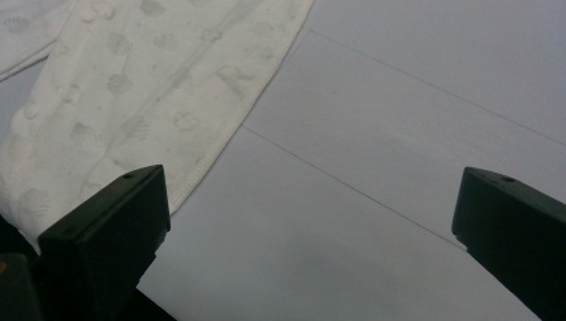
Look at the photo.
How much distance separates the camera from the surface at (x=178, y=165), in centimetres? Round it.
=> The depth is 17 cm.
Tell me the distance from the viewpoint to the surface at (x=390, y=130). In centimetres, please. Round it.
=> Approximately 18 cm.
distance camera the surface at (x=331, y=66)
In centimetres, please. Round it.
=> I'd estimate 20 cm.
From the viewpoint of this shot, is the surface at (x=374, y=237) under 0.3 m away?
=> yes
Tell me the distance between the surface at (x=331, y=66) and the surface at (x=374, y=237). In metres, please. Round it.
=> It comes to 0.12 m.
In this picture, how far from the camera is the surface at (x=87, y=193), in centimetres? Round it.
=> I'd estimate 17 cm.
